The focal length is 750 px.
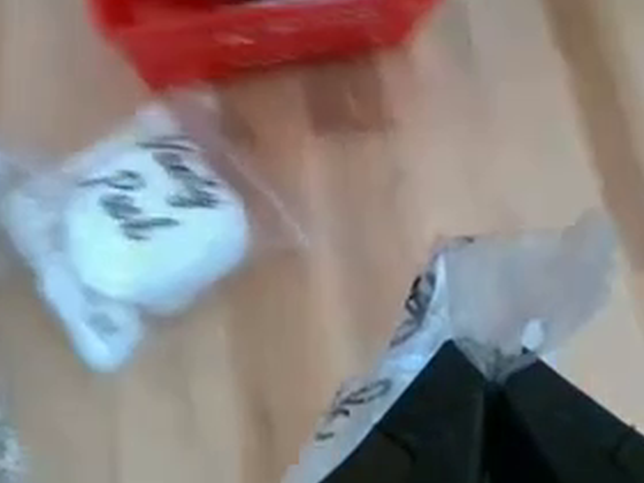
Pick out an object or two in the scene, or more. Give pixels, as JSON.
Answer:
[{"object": "white sachet", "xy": [479, 316]}]

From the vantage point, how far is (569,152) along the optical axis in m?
0.347

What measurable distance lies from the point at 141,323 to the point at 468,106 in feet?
0.589

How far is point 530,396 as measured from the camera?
0.082 meters

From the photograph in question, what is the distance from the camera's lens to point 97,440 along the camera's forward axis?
11.05 inches

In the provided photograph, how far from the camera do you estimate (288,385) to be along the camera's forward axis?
0.293 meters

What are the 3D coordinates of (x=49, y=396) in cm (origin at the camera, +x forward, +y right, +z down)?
(28.6, -9.9, 5.7)

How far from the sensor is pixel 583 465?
0.215ft

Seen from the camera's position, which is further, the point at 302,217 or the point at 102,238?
the point at 302,217

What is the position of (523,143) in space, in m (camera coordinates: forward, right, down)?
(0.347, 0.096, -0.047)

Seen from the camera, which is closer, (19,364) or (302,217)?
(19,364)

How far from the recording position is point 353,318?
30.6 cm

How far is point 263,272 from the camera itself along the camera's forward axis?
312 mm

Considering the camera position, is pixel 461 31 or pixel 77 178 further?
pixel 461 31

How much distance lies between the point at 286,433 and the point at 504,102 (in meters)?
0.188

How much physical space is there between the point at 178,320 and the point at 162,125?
0.082 m

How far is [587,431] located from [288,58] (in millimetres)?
294

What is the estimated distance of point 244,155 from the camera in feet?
1.093
